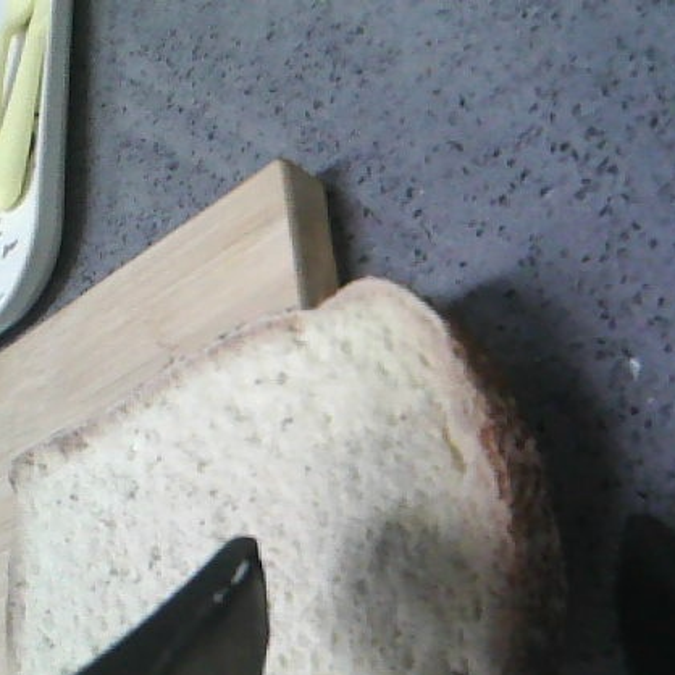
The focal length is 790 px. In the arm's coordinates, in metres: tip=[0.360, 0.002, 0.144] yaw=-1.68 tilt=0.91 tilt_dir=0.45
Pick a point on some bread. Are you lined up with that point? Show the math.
Bread: pixel (275, 469)
Spot straight below the gripper: (485, 592)
Offset right in the picture ≈ -0.046 m
Offset up in the picture ≈ 0.026 m
Picture right, in the arm's axes = (cos(yaw), sin(yaw)) = (cos(-1.68), sin(-1.68)) = (-0.109, -0.994)
Picture up, in the arm's axes = (-sin(yaw), cos(yaw)) = (0.994, -0.109)
Move = offset right × picture right + offset up × picture up = -0.046 × (-0.109, -0.994) + 0.026 × (0.994, -0.109) = (0.031, 0.043) m
Goal = tip + move = (0.360, 0.002) + (0.031, 0.043) = (0.391, 0.045) m
Length of the move = √(0.031² + 0.043²) = 0.053 m
Lined up (within 0.02 m)? 0.053 ≥ 0.02, so no
